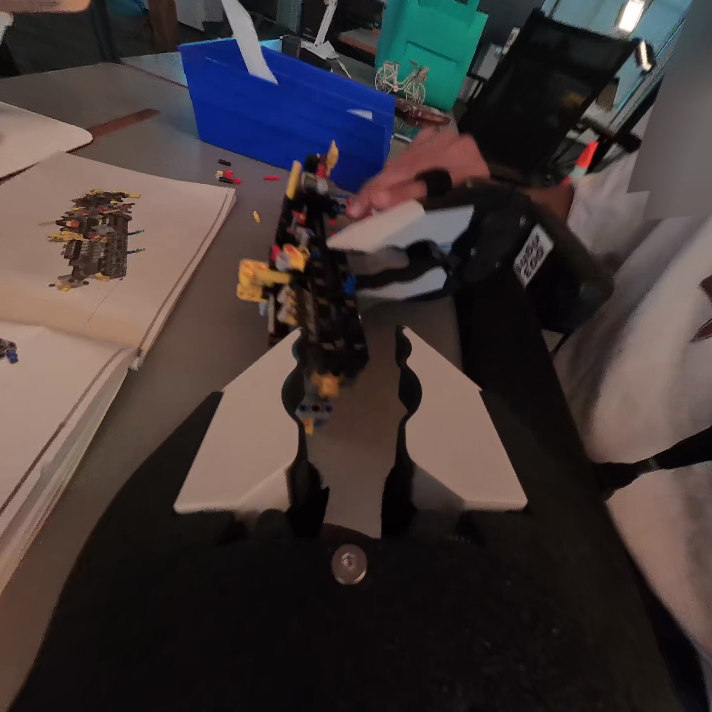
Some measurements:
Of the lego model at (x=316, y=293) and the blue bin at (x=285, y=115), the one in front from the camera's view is the lego model.
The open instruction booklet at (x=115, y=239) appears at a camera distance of 28.3 cm.
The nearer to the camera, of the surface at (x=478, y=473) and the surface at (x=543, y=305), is the surface at (x=478, y=473).
